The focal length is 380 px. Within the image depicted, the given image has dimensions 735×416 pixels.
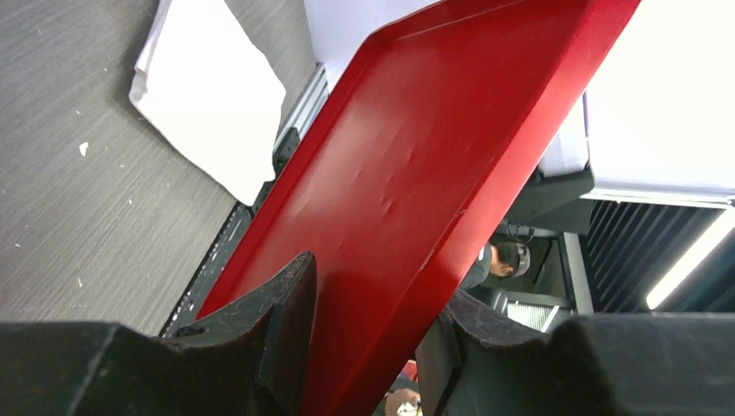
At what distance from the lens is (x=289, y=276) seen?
0.110 meters

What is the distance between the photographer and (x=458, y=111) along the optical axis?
11.1 cm

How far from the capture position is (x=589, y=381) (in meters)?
0.032

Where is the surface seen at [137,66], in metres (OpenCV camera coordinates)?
(-0.195, -0.122, 0.314)

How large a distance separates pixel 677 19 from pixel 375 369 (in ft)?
2.600

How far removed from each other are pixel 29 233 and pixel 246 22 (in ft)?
1.215

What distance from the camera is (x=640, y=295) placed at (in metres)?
3.138

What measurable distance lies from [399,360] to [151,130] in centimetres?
35.6

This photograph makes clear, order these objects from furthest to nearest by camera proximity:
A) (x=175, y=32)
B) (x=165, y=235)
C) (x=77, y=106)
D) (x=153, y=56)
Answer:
(x=165, y=235)
(x=175, y=32)
(x=153, y=56)
(x=77, y=106)

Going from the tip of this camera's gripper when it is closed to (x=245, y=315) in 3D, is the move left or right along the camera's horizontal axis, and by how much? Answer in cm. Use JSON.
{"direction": "left", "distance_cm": 2.4}

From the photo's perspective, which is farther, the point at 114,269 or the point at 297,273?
the point at 114,269

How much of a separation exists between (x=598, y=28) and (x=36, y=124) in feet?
1.074

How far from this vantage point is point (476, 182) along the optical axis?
85mm

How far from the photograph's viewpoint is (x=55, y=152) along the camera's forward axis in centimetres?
26.7

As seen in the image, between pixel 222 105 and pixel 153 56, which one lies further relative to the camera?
pixel 222 105

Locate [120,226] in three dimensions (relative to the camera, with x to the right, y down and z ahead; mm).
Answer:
(-219, 14, 328)

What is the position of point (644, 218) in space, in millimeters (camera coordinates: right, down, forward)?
(2379, 73, 3180)

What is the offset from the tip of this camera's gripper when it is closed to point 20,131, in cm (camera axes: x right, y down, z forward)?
(-22.7, -7.0, 9.5)

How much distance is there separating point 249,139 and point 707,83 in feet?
2.610

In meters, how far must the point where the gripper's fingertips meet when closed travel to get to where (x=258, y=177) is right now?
0.417

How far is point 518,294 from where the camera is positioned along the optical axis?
167.22 inches

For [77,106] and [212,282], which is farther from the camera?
[212,282]

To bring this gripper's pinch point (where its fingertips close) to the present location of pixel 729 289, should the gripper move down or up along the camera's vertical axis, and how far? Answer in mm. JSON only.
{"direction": "down", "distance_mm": 487}

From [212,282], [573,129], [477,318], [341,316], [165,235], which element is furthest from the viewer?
[212,282]

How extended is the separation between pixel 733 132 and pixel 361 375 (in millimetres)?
974

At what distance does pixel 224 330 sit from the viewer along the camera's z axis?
0.069 meters

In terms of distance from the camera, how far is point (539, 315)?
4117 millimetres
